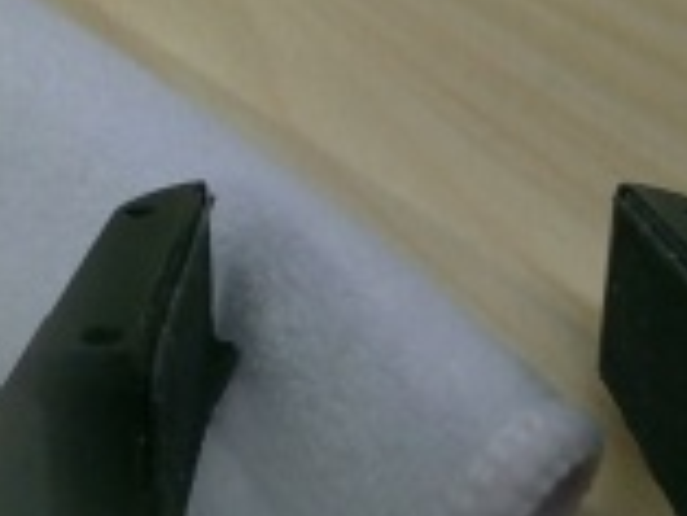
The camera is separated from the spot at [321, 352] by 101 mm.
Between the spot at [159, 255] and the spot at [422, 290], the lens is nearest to the spot at [159, 255].
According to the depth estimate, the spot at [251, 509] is 99 mm from the camera.
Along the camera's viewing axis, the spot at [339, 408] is 98 mm out.
